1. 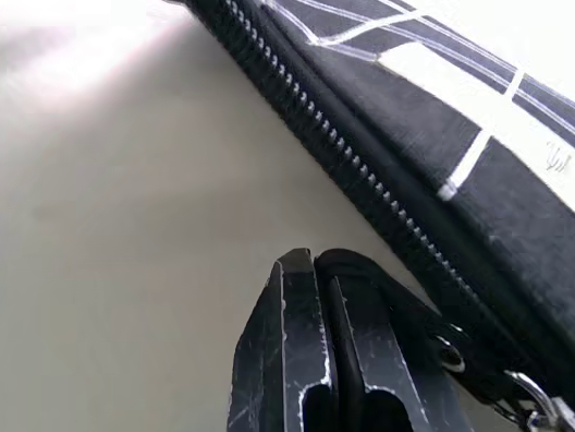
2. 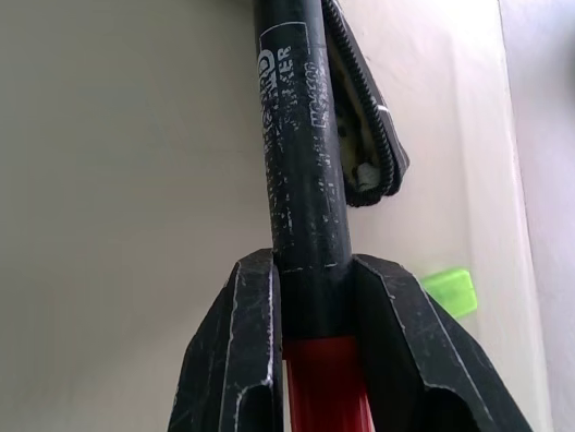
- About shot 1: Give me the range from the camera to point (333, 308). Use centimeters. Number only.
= 7.2
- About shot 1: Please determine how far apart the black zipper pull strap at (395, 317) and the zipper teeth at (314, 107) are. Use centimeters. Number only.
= 4.0
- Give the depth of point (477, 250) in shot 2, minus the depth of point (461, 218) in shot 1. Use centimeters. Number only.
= 19.9
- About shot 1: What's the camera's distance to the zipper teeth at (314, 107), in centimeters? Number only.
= 8.0
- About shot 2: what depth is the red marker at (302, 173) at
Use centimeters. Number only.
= 9.5
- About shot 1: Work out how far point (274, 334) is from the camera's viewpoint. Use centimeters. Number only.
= 6.5
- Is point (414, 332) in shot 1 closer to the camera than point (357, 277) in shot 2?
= Yep
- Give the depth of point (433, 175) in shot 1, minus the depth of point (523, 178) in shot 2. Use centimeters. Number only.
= -22.8
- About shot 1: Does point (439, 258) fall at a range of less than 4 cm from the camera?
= Nope
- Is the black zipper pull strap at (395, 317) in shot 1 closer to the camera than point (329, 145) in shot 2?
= Yep
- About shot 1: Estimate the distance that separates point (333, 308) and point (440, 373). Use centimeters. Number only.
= 1.9
